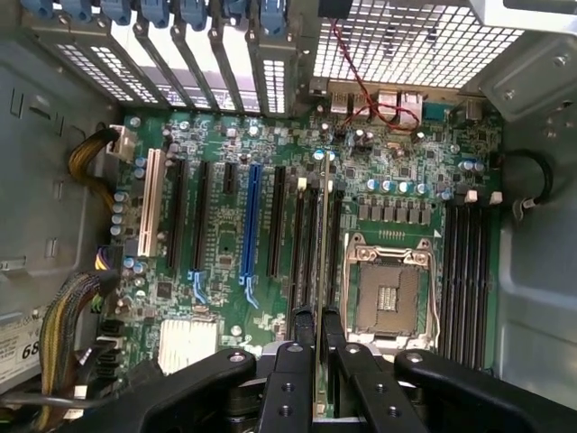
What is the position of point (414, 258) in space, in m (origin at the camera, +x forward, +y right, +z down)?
(0.290, 0.104, 0.031)

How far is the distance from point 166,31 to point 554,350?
1.007 feet

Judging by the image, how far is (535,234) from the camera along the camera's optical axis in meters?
0.259

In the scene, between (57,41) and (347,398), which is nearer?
(347,398)

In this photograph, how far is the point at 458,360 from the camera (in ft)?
0.937

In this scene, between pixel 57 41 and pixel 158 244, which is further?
pixel 158 244

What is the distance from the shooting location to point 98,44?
0.659ft

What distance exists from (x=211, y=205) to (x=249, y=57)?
0.129m

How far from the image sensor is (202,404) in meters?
0.089

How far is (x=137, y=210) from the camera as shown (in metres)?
0.293

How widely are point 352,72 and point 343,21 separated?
68mm

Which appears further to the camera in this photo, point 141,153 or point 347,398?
point 141,153

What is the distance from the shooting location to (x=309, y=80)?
10.69 inches

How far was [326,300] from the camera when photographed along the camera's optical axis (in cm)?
28.8

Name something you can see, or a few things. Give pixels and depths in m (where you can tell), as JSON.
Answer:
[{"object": "CPU socket", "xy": [392, 292], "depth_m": 0.290}, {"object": "ram", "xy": [319, 234]}]

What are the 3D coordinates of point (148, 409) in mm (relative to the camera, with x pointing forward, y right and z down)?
(76, -30, 41)

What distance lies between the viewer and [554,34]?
0.177 metres

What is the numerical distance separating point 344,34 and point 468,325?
0.239 m
